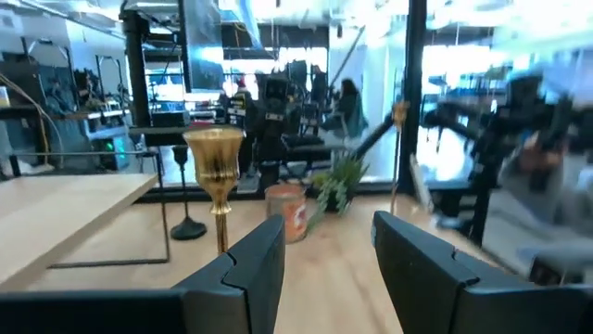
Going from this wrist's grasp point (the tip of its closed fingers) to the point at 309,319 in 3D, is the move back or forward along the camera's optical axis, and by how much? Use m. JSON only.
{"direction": "forward", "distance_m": 0.246}

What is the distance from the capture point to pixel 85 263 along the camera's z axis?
47.6 cm

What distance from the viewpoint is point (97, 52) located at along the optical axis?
4.592m

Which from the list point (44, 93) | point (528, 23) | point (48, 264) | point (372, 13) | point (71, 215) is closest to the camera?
point (48, 264)

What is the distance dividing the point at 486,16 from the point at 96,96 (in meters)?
5.263

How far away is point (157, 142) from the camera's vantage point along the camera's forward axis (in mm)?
1066

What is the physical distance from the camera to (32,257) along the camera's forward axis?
21.7 centimetres

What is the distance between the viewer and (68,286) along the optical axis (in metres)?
0.422

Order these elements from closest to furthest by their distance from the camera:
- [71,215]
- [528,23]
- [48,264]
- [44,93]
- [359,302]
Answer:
1. [48,264]
2. [71,215]
3. [359,302]
4. [528,23]
5. [44,93]

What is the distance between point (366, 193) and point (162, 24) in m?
0.952

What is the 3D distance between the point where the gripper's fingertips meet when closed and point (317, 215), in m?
0.524

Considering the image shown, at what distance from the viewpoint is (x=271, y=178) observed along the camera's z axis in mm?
774

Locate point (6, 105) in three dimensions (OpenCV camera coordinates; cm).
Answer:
(-347.7, -77.0, 352.7)

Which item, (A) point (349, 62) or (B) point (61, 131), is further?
(B) point (61, 131)

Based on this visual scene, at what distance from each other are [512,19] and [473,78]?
608mm

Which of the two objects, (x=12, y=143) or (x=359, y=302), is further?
(x=12, y=143)

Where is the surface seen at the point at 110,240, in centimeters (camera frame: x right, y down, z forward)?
(-34.8, 13.0, 55.0)

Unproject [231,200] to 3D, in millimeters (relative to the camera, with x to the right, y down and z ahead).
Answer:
(-171, 77, 756)

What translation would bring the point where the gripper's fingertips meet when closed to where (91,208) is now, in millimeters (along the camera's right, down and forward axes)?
(-228, 21, 202)

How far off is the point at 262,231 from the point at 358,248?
462 mm

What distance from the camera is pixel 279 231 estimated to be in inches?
3.49

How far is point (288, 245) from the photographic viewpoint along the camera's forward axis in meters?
0.535

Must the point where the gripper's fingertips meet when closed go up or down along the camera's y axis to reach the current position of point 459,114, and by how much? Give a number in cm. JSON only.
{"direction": "up", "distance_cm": 16.8}

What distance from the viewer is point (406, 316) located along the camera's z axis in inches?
3.19

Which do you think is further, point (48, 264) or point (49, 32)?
point (49, 32)

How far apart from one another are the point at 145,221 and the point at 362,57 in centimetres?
352.8

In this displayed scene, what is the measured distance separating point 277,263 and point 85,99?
551.0 centimetres
